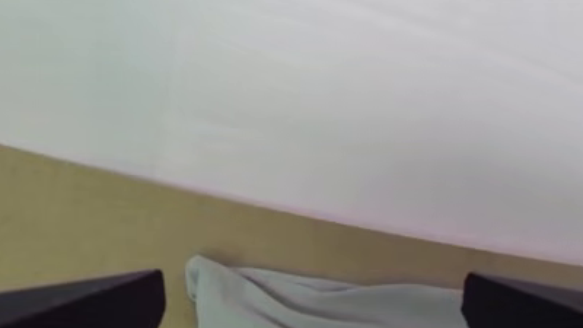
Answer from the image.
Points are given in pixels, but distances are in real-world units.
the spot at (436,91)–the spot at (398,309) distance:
0.221 m
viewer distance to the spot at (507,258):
0.591 m
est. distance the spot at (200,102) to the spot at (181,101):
0.018 m
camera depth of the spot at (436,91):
0.456 m
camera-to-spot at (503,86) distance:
0.452 m
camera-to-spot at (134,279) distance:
0.090 m
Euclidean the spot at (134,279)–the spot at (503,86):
0.441 m
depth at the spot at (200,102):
0.462 m
